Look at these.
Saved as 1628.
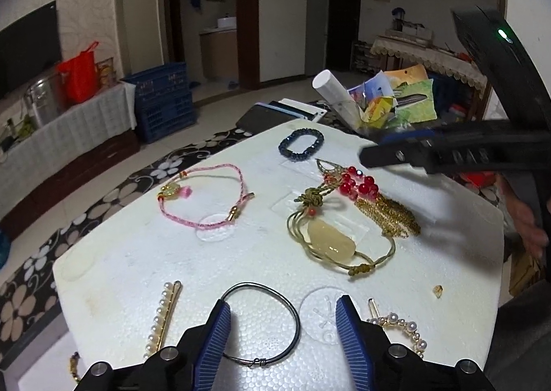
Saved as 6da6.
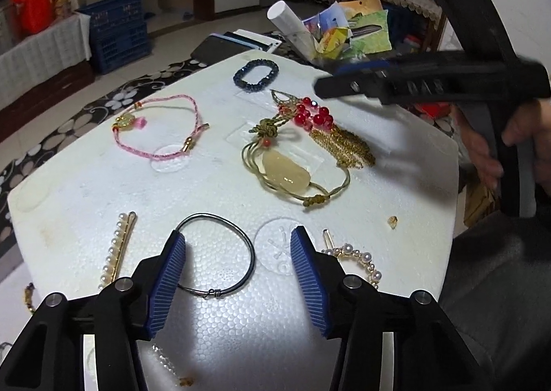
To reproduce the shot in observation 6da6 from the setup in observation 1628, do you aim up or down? down
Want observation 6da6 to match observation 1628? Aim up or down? up
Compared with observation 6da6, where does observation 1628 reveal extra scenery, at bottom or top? top
